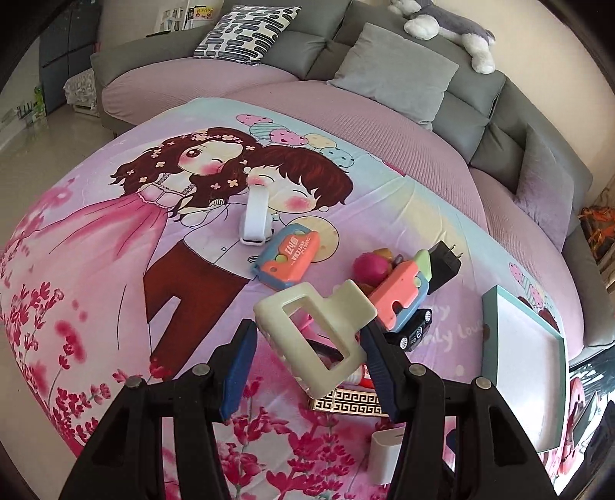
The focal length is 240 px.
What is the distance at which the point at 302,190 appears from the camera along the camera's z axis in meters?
0.280

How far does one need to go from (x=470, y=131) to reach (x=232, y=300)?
1053mm

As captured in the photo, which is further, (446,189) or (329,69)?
(329,69)

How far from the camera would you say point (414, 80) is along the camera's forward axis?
571 millimetres

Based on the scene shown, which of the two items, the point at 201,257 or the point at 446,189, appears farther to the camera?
the point at 446,189

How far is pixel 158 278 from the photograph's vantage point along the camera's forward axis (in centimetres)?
17.8

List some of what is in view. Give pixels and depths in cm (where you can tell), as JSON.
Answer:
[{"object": "cartoon-printed sheet", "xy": [115, 239], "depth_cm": 18.0}, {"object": "plain grey cushion", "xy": [396, 71], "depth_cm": 56.9}, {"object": "pink cover", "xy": [384, 127], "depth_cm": 51.2}, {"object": "plush toy", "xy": [449, 28]}, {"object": "patterned cushion", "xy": [246, 32]}, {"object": "grey sofa", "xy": [484, 103]}]

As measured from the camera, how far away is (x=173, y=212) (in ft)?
0.719

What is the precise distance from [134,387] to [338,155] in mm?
385

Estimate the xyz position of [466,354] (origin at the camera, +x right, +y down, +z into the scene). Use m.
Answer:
(0.188, 0.105, 0.217)

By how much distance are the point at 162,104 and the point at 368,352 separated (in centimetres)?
82.5

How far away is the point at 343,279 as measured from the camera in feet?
0.764

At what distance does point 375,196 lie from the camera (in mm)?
316

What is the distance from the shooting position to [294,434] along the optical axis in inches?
5.59

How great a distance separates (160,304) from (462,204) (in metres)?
0.570

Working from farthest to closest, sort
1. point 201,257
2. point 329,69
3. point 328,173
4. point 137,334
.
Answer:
1. point 329,69
2. point 328,173
3. point 201,257
4. point 137,334

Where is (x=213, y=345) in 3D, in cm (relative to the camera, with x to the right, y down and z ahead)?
(-7.2, 6.3, 16.5)

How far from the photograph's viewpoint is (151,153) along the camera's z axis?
0.252 m
